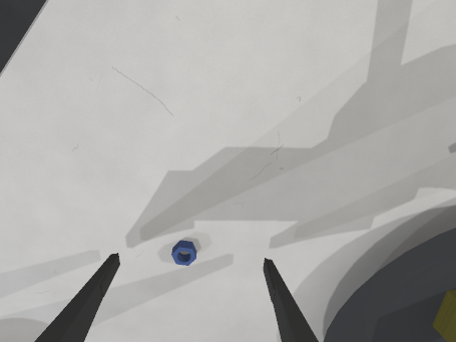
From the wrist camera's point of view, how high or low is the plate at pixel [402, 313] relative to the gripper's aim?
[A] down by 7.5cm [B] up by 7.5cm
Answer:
[A]
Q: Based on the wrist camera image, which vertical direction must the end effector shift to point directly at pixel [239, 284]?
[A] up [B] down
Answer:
[B]
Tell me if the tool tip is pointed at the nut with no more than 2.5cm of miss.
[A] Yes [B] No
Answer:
[A]
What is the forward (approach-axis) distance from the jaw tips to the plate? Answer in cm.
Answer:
1.8cm
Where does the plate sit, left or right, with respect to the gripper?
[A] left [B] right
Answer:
[B]
